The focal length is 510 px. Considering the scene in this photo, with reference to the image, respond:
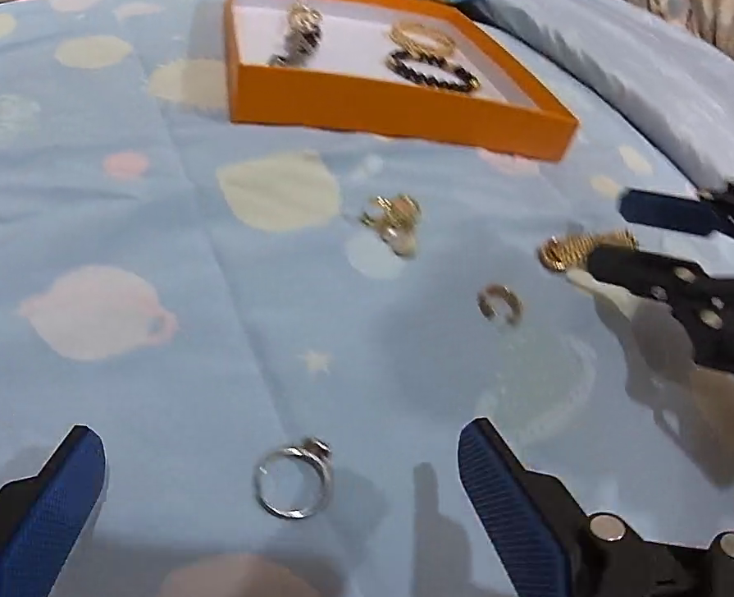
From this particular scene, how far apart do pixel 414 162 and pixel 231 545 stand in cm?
19.5

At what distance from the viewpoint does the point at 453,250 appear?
0.21 m

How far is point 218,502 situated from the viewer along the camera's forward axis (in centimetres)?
12.0

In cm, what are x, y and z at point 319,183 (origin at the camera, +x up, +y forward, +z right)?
(5.0, 21.4, -2.0)

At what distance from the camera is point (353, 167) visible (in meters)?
0.23

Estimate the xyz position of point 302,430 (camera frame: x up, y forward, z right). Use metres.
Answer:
(-0.038, 0.141, -0.018)

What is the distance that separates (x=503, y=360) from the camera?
0.18 metres

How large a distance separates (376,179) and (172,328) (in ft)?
0.40

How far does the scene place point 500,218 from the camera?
237mm

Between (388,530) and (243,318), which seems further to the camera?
(243,318)

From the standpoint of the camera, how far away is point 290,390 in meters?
0.15

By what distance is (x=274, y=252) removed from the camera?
0.18m

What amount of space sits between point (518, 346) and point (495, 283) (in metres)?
0.03

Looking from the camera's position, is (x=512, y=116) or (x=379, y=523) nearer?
(x=379, y=523)

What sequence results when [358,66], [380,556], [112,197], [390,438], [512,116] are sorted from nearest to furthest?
[380,556] < [390,438] < [112,197] < [512,116] < [358,66]

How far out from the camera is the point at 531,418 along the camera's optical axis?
0.545 ft

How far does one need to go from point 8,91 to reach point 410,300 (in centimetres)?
23.7

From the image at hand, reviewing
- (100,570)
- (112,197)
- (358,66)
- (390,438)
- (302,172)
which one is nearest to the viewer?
(100,570)

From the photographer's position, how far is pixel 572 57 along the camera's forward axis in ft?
1.48

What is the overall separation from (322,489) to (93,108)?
0.685 feet

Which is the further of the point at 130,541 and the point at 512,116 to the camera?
the point at 512,116

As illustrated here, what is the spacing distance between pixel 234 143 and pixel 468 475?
176 mm

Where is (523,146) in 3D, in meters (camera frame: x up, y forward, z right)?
(0.088, 0.283, 0.096)
